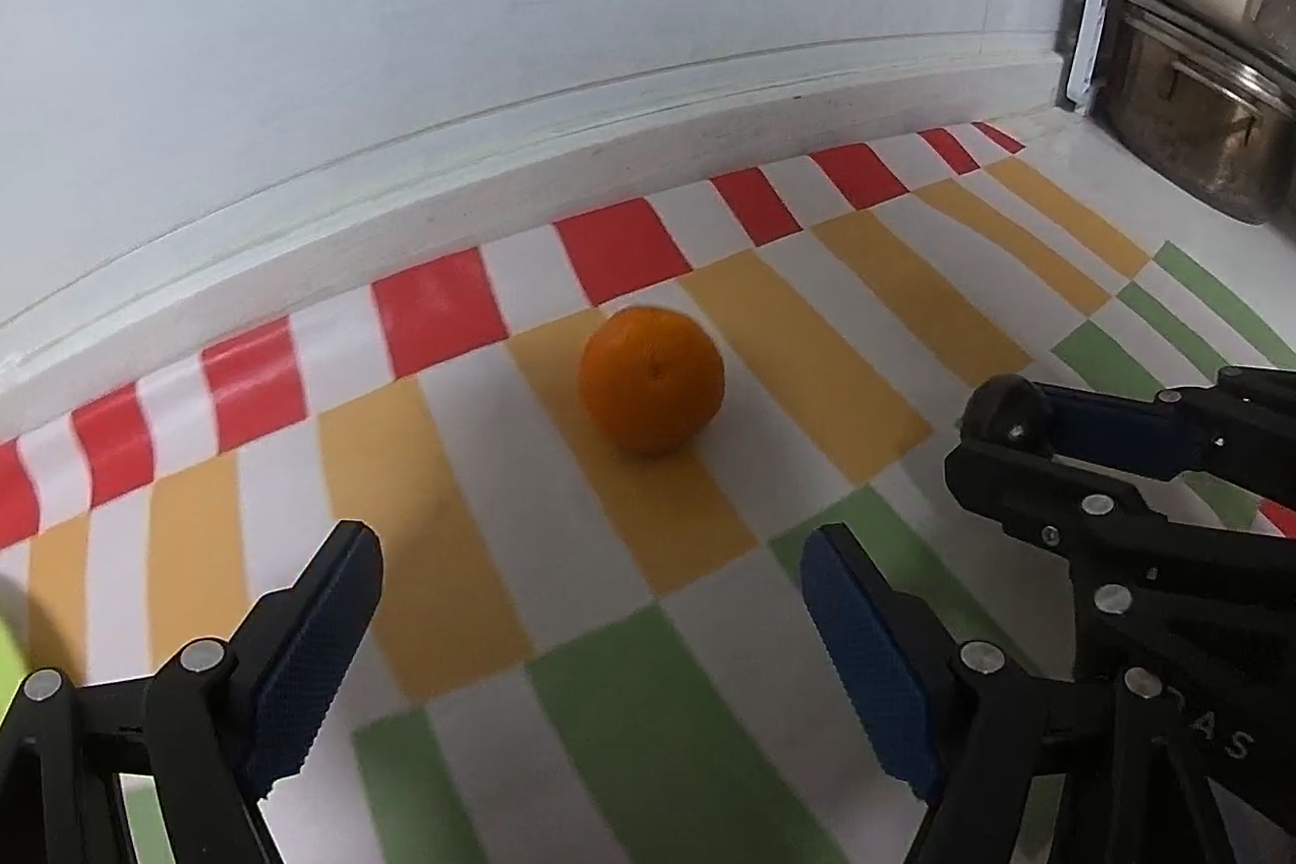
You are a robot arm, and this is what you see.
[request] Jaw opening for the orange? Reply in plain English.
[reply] Around 40 mm across.
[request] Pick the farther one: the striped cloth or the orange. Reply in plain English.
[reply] The orange is the more distant one.
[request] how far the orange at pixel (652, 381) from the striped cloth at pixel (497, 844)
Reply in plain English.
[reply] Close to 120 mm.
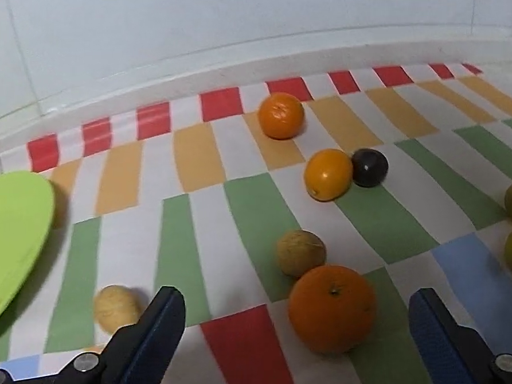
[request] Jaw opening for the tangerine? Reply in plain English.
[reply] Around 41 mm across.
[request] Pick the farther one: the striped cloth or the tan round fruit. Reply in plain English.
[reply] The striped cloth is the more distant one.
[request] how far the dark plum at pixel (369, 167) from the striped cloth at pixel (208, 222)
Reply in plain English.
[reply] Close to 116 mm.
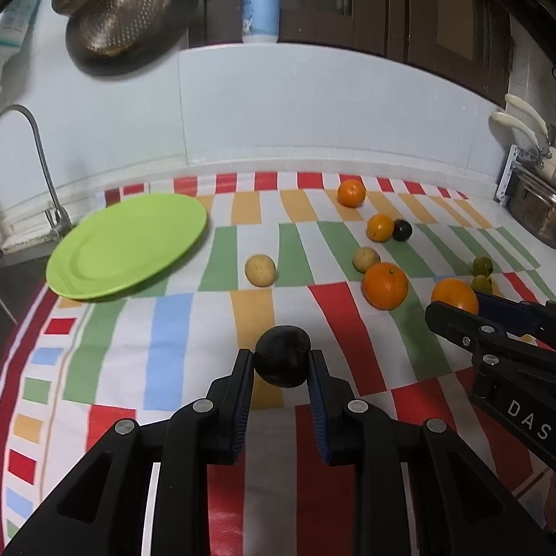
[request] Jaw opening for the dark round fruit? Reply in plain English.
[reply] Around 25 mm across.
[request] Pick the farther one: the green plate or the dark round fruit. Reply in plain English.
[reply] The green plate is the more distant one.
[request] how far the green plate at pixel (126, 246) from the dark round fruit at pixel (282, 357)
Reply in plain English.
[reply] Close to 264 mm.
